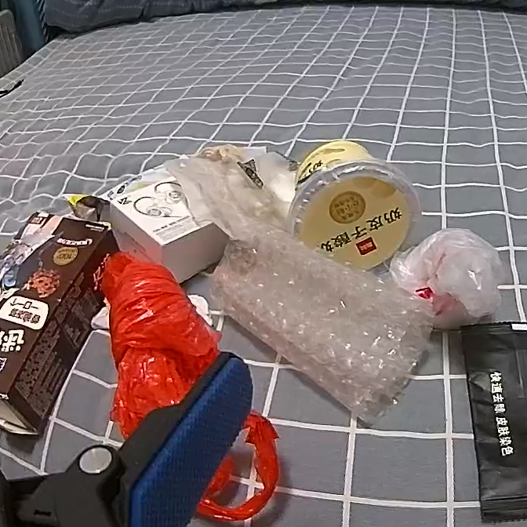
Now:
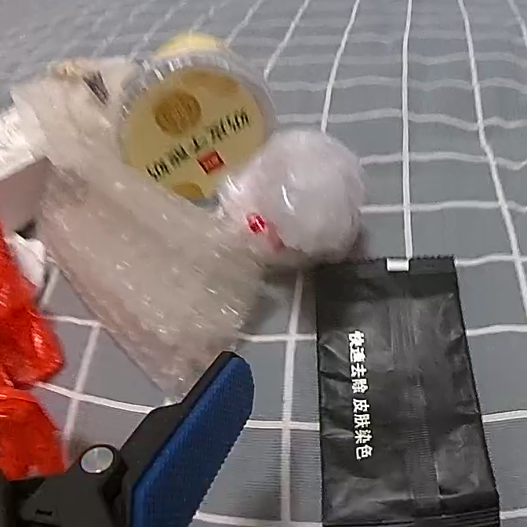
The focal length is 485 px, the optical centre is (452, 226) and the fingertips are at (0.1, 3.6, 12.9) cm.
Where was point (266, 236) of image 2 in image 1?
[436, 304]
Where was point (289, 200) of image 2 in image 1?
[477, 281]
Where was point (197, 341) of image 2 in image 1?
[386, 379]
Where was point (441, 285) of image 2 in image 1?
out of view
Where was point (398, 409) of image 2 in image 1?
out of view
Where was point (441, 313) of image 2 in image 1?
out of view
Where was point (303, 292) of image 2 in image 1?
[449, 346]
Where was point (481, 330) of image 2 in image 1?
out of view
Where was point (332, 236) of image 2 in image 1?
[493, 306]
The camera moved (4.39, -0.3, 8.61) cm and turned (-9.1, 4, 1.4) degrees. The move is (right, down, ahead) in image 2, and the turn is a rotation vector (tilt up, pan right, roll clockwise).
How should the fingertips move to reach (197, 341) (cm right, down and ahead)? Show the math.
Match in image 1: (386, 379)
Lens distortion: too large to triangulate
Depth ≈ 15.6 cm
Right of the camera ≈ -9.3 cm
Down from the camera ≈ 4.2 cm
Offset = (right, down, depth) - fingertips = (-9.3, 4.2, 15.6) - (0.1, 3.6, 12.9) = (-9.4, 0.6, 2.7) cm
Between the fingers? no
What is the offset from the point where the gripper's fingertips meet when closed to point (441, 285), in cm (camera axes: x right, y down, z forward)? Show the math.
Match in image 1: out of view, so can't triangulate
Depth ≈ 20.1 cm
Right of the camera = (x - centre x) · depth / focal length = (441 - 452) · 20.1 / 485 = -0.5 cm
Down from the camera = (y - centre y) · depth / focal length = (285 - 226) · 20.1 / 485 = 2.4 cm
Offset = (right, down, depth) - fingertips = (-0.5, 2.4, 20.1) - (0.1, 3.6, 12.9) = (-0.6, -1.2, 7.2) cm
Between the fingers? no
